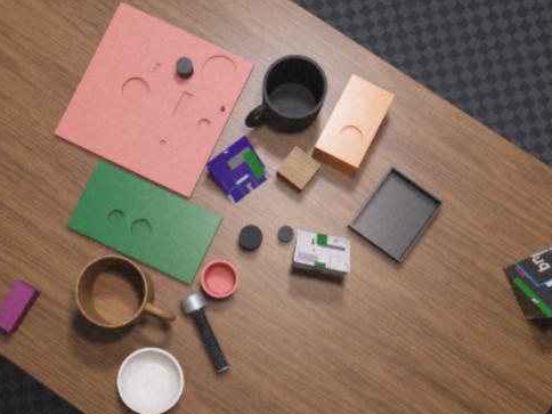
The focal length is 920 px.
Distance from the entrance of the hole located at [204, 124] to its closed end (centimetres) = 0.8
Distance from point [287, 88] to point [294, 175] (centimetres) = 12.7
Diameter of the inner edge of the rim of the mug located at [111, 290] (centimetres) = 8.0
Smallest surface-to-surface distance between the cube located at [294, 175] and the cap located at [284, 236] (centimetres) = 4.6
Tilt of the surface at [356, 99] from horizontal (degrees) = 0
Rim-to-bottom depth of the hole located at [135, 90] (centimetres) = 0.8
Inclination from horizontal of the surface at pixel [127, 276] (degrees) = 0
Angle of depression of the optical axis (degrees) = 82
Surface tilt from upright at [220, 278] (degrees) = 90
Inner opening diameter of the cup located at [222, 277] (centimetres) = 4.1
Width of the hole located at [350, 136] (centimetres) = 3.0
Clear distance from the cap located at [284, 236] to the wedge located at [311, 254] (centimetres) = 0.4
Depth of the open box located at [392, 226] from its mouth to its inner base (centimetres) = 2.3
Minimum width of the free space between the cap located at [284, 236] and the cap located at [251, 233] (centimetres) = 2.0
